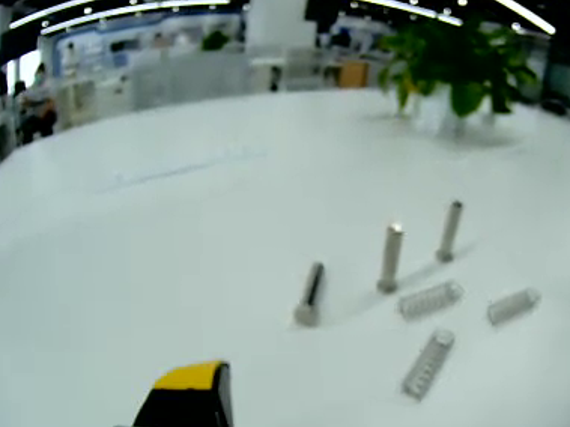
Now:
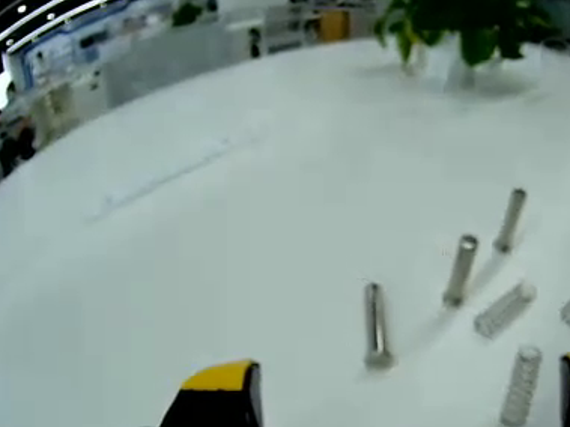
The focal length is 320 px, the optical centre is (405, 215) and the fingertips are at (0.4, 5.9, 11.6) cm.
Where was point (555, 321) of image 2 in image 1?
[478, 317]
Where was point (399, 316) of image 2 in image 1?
[334, 291]
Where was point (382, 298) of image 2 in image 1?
[324, 275]
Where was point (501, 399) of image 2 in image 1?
[406, 371]
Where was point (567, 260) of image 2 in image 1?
[505, 273]
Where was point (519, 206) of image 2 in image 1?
[457, 218]
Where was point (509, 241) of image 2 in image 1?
[451, 251]
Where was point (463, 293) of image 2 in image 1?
[396, 284]
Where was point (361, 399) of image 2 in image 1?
[283, 346]
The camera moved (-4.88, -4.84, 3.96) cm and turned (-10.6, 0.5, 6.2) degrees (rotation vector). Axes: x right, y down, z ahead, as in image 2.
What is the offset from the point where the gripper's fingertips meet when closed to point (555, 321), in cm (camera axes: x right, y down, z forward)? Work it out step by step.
Same point in image 1: (478, 317)
Lens distortion: too large to triangulate
Depth ≈ 20.8 cm
Right of the camera ≈ 11.0 cm
Down from the camera ≈ 7.8 cm
From the fingertips = (right, down, depth) - fingertips = (11.0, 7.8, 20.8) - (0.4, 5.9, 11.6) = (10.6, 1.9, 9.2) cm
Between the fingers? no
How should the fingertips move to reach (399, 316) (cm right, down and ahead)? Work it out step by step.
Same point in image 1: (334, 291)
Lens distortion: small
With the camera's turn undone = (334, 291) rotated by (10.6, -0.5, -6.2) degrees = (338, 238)
Shift in y = 238 - 316 = -78 px
Pixels from centre = 238 - 215 = 23 px
Depth = (focal length · move down - pixels from centre · move ahead) / shift = (320 · (-4.84) - 23 · 3.96) / (-78) = (-1548.8 - 91.08) / (-78) = -1639.88 / (-78) = 21.0 cm
Right of the camera ≈ -0.4 cm
Down from the camera ≈ 6.9 cm
From the fingertips = (right, down, depth) - fingertips = (-0.4, 6.9, 21.0) - (0.4, 5.9, 11.6) = (-0.8, 1.0, 9.4) cm
Between the fingers? no
